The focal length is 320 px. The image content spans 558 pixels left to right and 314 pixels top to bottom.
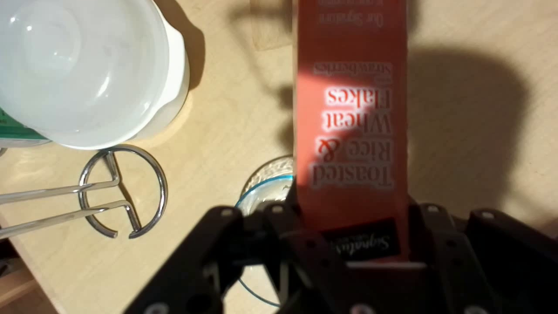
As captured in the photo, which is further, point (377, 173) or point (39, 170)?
point (39, 170)

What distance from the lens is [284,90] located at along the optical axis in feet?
1.417

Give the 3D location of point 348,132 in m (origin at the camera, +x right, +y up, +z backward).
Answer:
(0.027, 0.010, -0.127)

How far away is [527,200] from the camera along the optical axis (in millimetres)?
393

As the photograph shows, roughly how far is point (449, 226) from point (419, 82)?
34.0 cm

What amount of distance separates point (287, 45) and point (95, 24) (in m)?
0.222

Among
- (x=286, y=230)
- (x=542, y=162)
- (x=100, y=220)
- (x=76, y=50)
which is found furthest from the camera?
(x=100, y=220)

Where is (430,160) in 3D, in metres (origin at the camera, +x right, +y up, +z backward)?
(0.190, -0.003, -0.408)

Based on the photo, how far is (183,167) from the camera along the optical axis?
0.455 m

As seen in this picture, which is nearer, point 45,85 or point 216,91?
point 45,85

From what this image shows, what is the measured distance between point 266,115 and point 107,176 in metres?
0.249

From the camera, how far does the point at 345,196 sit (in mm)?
126

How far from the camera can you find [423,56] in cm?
40.7

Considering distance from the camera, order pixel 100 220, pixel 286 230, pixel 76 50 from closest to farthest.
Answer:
pixel 286 230, pixel 76 50, pixel 100 220

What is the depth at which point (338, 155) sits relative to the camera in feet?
0.415

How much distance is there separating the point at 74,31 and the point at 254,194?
26.5 cm

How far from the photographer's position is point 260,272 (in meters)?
0.437

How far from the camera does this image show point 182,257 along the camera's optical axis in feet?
0.316

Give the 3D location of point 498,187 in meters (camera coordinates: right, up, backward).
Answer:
(0.269, -0.037, -0.397)

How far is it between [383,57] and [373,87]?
0.041ft

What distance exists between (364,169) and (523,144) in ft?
1.229

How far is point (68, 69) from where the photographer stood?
1.046 ft

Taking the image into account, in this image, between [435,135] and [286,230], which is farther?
[435,135]
